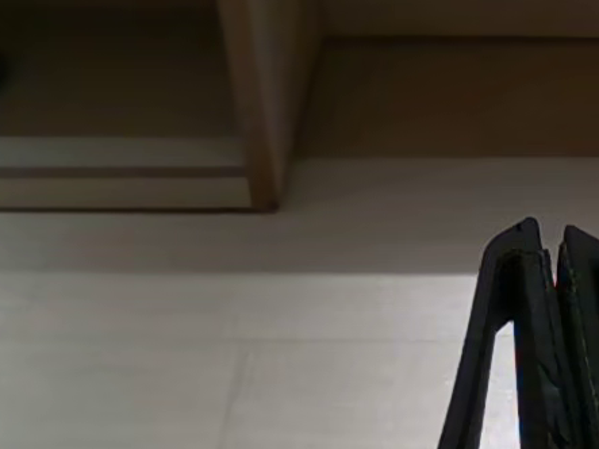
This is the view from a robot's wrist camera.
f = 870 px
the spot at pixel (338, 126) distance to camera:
142.2 centimetres
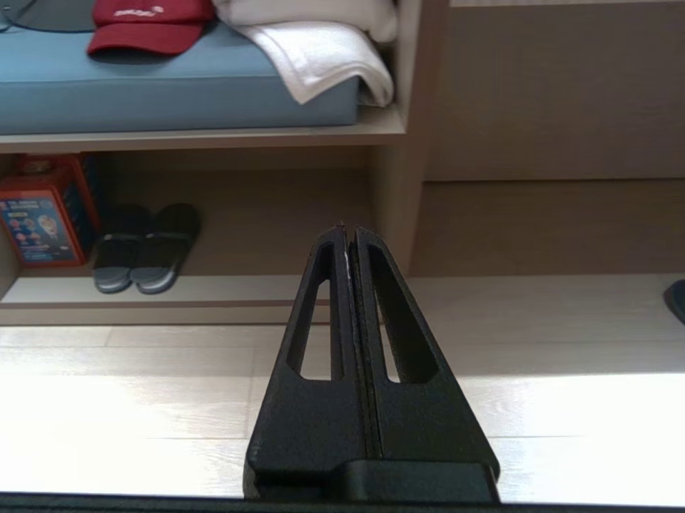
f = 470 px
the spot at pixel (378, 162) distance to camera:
98.5 centimetres
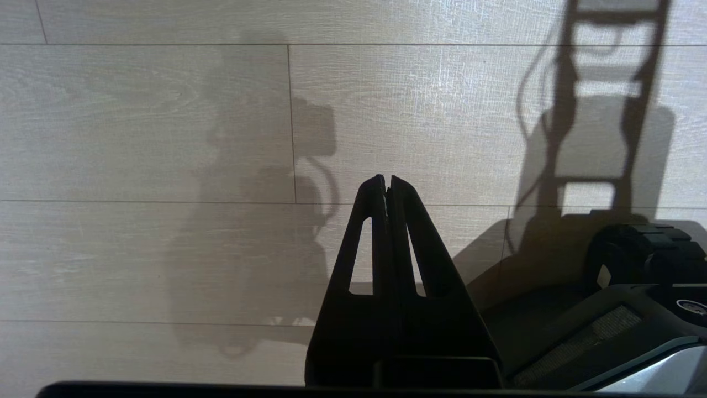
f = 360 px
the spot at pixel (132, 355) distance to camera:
57.3 centimetres
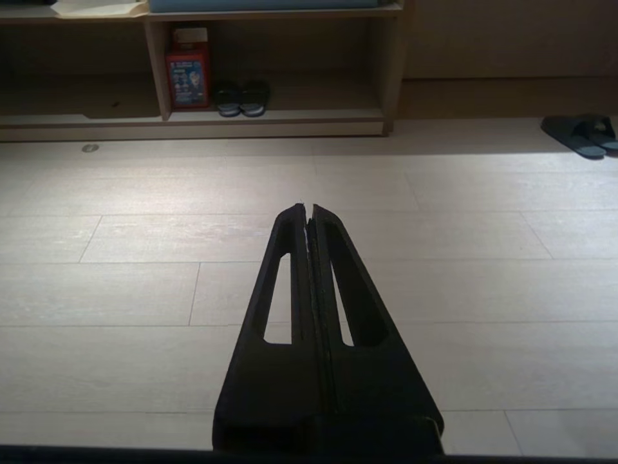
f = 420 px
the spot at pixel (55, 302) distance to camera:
93.2 centimetres
